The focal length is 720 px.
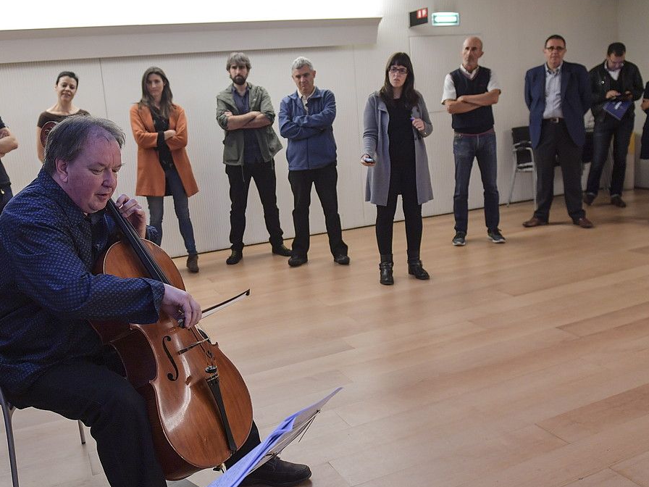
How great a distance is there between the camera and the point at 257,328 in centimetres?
426

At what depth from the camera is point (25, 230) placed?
1879mm

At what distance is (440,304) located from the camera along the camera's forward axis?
444 cm

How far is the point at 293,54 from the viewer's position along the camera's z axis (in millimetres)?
6835

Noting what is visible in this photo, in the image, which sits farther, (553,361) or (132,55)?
(132,55)

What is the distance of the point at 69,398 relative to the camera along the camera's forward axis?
195cm

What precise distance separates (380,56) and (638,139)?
137 inches

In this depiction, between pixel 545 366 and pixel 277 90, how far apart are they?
4.26 metres

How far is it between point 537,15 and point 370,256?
3902 mm

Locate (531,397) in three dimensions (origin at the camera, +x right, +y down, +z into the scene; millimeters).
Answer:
(879, 654, 3008)

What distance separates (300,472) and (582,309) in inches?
90.7

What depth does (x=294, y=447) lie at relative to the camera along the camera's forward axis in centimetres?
277

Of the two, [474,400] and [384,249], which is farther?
[384,249]

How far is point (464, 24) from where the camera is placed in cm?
759

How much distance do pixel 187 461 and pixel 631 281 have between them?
3.62 metres

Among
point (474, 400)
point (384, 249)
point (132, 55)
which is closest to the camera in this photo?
point (474, 400)

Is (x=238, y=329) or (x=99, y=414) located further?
(x=238, y=329)

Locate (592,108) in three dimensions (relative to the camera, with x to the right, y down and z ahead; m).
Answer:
(2.82, -1.42, 7.48)

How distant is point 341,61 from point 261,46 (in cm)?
85

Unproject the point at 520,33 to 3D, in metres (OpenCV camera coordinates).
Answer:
(2.17, -2.32, 7.91)

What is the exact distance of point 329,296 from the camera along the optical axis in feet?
15.8

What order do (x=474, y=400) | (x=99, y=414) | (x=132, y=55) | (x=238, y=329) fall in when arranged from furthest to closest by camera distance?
(x=132, y=55) → (x=238, y=329) → (x=474, y=400) → (x=99, y=414)

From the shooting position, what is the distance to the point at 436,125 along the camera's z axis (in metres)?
7.63
